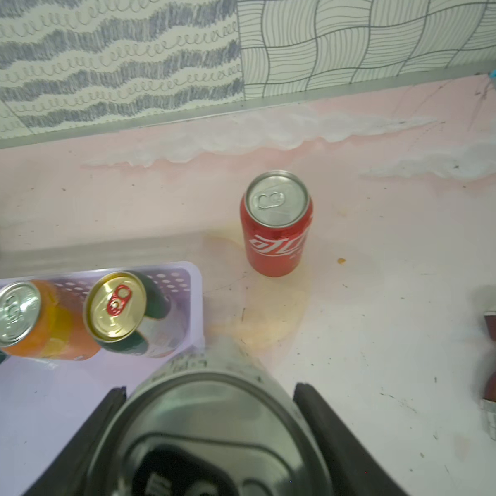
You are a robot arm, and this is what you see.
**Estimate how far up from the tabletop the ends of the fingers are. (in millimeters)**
219 mm.

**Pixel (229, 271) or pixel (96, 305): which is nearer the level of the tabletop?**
Pixel (229, 271).

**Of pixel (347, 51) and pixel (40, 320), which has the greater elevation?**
Pixel (40, 320).

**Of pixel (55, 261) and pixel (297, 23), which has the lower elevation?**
Pixel (55, 261).

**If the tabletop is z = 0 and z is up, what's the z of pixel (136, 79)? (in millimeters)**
53 mm.

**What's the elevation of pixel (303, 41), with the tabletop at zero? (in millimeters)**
61 mm.

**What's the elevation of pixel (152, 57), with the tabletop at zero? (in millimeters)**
80 mm.

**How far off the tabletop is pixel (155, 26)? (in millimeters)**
117 mm.

